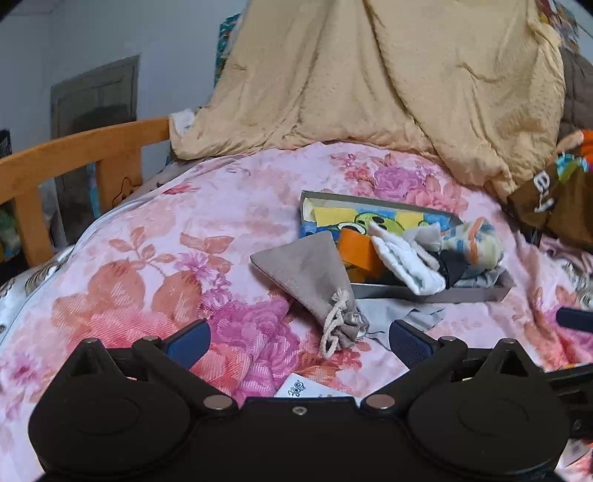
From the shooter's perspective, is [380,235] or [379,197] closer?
[380,235]

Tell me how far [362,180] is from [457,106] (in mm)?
506

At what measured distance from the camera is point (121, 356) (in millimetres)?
82

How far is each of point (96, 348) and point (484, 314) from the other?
1.468 ft

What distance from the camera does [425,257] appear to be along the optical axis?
34.3 cm

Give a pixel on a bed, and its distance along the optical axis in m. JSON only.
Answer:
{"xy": [156, 230], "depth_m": 0.261}

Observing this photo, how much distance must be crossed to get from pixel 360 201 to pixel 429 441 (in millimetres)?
531

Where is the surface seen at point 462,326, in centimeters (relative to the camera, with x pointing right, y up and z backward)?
(22.5, -9.7, -32.7)

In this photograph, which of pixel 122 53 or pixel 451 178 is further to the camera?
pixel 122 53

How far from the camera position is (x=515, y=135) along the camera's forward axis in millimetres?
575

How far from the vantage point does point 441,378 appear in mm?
71

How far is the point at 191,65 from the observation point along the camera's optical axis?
991 mm

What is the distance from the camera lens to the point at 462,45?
0.662 metres

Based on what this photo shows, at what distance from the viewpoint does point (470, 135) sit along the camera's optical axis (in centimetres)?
66.3

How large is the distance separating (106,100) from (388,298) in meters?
1.717

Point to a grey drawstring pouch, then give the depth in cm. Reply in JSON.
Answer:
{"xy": [315, 274], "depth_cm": 30.9}

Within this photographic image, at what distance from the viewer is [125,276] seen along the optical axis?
203mm

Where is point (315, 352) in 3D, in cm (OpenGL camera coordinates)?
(1.6, -9.7, -26.8)

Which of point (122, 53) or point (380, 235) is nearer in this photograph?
point (380, 235)
